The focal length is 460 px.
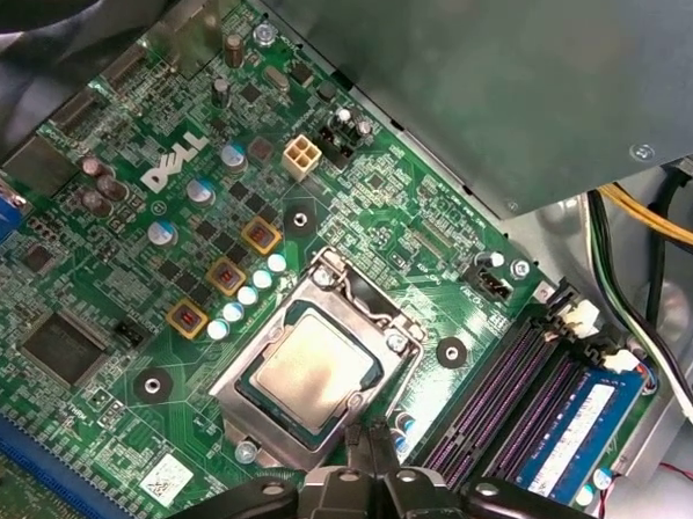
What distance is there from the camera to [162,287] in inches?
6.20

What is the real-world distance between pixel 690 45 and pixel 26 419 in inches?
8.03

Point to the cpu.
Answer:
(312, 370)

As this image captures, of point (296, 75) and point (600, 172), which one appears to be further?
point (296, 75)

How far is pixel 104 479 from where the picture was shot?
14.7 centimetres

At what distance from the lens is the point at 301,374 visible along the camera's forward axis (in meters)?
0.158

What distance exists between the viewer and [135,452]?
0.490 ft

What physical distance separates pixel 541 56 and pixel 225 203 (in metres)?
0.110

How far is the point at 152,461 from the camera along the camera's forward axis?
15.0 centimetres

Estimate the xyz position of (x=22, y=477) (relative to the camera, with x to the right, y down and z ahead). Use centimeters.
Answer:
(-9.3, 6.3, 12.9)

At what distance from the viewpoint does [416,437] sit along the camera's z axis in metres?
0.168

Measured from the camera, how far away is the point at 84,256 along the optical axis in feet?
0.504

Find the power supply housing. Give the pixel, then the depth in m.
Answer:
(516,86), 0.133 m

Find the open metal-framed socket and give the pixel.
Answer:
[378, 306]

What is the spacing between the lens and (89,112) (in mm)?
160

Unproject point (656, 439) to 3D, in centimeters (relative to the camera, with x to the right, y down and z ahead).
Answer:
(13.2, 7.7, 19.4)

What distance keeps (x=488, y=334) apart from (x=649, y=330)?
0.070 metres

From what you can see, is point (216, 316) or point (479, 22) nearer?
point (479, 22)

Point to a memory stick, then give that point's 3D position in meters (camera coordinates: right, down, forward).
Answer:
(573, 428), at (0.081, 0.060, 0.162)

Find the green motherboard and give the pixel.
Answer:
(191, 214)

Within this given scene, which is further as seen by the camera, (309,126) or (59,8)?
(309,126)

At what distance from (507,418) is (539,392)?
0.016 m
